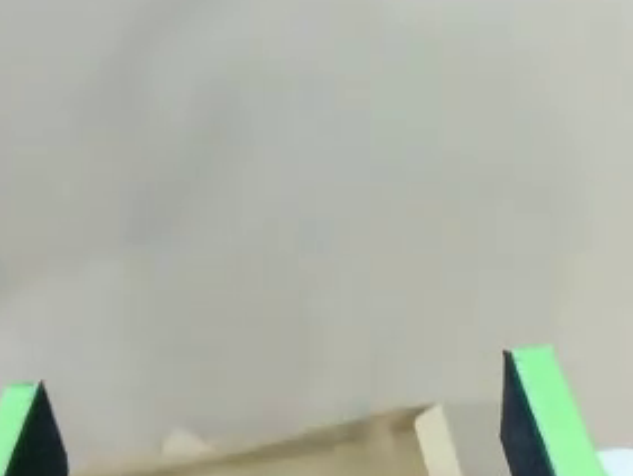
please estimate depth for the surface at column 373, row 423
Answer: 44.6 cm
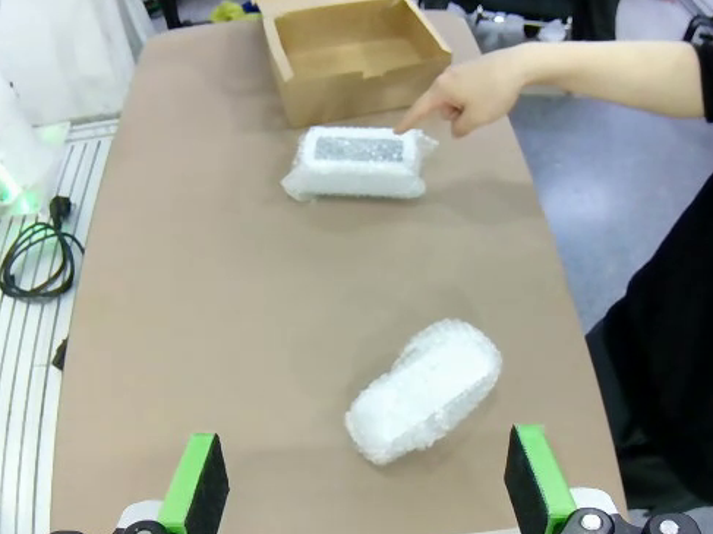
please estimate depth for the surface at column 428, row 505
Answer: 47.1 cm
